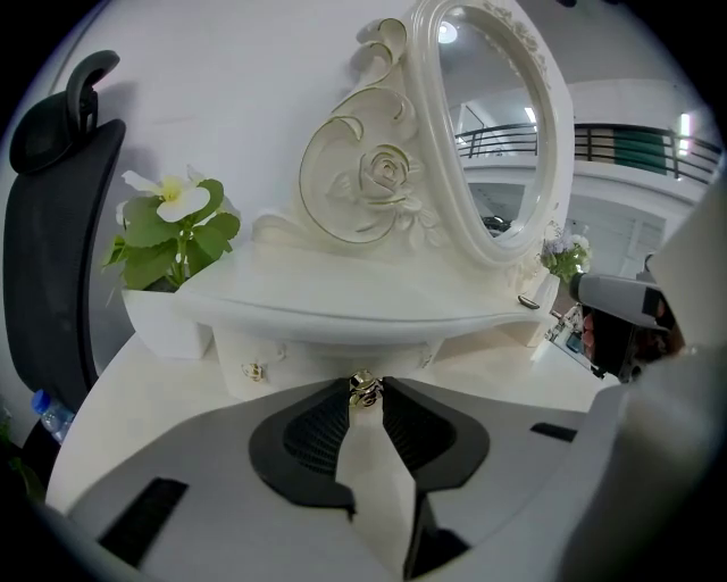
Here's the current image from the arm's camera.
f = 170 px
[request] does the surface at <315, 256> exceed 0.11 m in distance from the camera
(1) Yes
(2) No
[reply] 1
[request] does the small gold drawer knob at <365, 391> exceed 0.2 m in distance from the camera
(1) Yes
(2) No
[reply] 2
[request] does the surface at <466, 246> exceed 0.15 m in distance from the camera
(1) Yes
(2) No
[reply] 1
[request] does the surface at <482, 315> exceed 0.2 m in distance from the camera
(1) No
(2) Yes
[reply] 1
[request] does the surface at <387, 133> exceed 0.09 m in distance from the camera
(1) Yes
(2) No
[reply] 1
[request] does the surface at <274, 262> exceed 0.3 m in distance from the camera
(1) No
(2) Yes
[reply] 1
